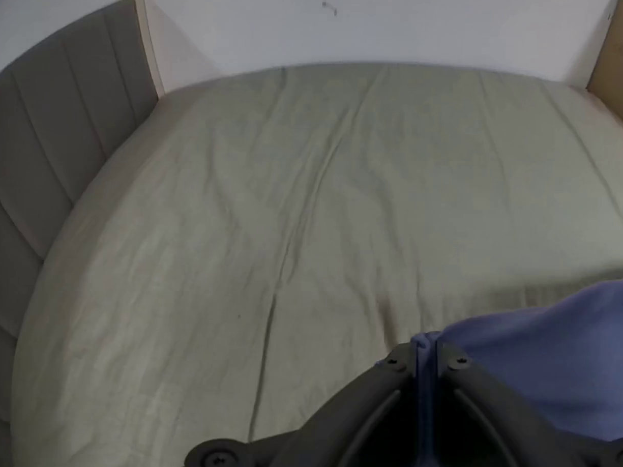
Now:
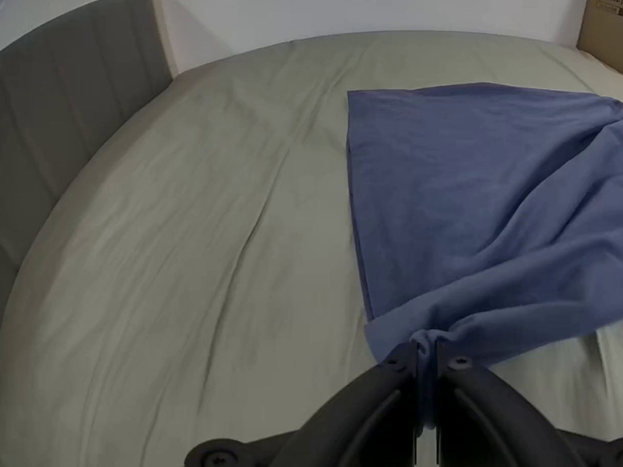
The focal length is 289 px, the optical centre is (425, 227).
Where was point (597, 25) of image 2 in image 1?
[612, 69]
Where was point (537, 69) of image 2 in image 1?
[546, 142]
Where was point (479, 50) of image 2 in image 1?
[486, 106]
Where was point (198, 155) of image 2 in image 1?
[181, 271]
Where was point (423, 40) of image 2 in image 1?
[426, 86]
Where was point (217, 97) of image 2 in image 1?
[197, 161]
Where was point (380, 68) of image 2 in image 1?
[374, 143]
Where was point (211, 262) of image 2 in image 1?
[225, 432]
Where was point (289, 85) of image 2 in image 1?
[274, 161]
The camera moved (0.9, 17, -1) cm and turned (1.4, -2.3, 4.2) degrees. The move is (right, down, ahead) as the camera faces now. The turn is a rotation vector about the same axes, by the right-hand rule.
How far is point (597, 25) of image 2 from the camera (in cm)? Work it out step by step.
Match in image 1: (612, 69)
Lens distortion: too large to triangulate
Estimated depth: about 78.5 cm
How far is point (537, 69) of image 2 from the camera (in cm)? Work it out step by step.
Match in image 1: (546, 142)
Lens distortion: too large to triangulate
Estimated depth: about 55.1 cm
